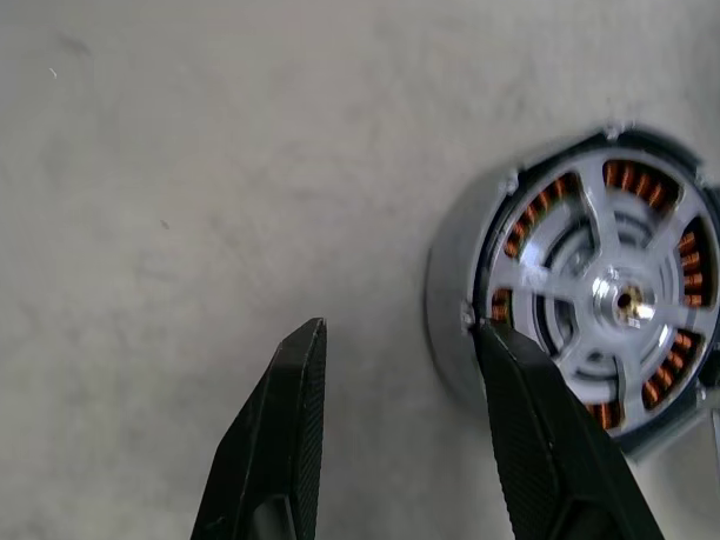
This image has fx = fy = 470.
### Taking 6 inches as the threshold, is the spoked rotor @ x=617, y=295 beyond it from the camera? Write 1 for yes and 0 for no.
0

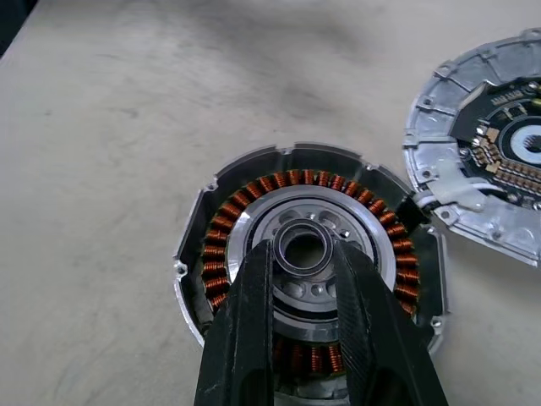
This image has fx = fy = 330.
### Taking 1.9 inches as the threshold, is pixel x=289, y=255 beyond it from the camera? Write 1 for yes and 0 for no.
1

